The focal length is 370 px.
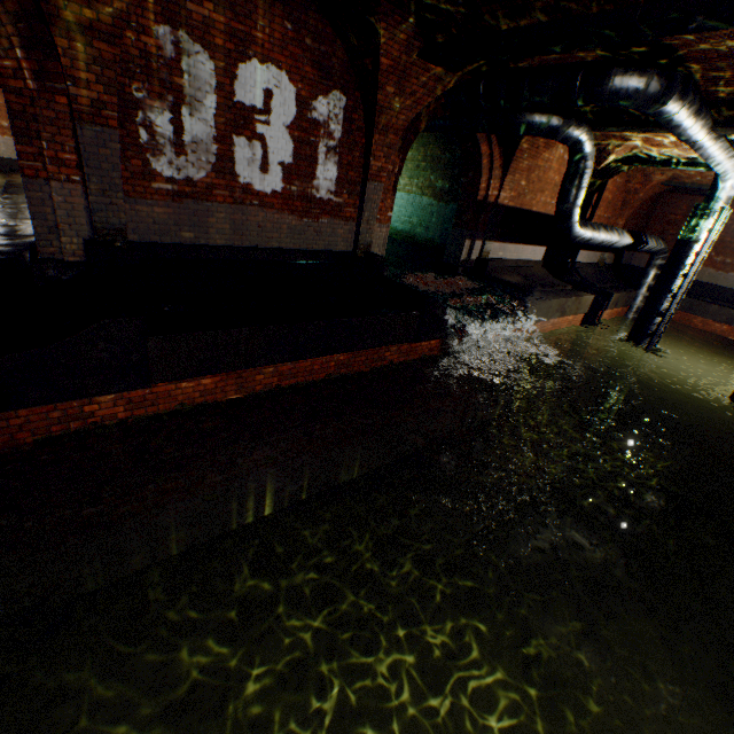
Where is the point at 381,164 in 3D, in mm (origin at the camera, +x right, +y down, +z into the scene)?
(310, -4380, 7941)

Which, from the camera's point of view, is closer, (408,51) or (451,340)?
(408,51)

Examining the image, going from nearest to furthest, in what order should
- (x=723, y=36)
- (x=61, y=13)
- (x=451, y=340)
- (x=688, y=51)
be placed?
(x=61, y=13) → (x=723, y=36) → (x=688, y=51) → (x=451, y=340)

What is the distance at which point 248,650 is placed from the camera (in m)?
6.11

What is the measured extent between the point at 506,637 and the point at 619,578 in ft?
13.0

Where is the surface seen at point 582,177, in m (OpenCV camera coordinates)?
(5.12, -4.52, 8.74)

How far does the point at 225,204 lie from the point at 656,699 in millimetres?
12000

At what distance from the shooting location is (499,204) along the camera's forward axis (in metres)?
11.1

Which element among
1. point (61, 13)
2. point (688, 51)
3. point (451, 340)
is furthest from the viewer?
point (451, 340)

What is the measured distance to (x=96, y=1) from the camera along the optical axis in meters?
4.35

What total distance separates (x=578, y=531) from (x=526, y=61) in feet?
36.5

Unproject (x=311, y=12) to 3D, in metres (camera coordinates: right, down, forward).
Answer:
(-0.93, -5.92, 6.12)

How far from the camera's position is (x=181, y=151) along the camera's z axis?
19.3 ft

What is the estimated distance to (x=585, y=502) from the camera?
10.9 metres

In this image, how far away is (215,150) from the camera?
20.2 feet

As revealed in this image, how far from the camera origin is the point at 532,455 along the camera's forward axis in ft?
40.7

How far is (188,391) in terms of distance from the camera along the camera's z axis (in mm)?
5348

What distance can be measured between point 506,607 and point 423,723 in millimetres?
2790

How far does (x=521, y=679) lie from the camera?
6.57 meters

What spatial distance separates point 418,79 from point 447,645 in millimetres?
10748

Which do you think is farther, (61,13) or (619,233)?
(619,233)

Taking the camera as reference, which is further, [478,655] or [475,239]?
[475,239]

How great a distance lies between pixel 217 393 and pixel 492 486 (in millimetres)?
8424
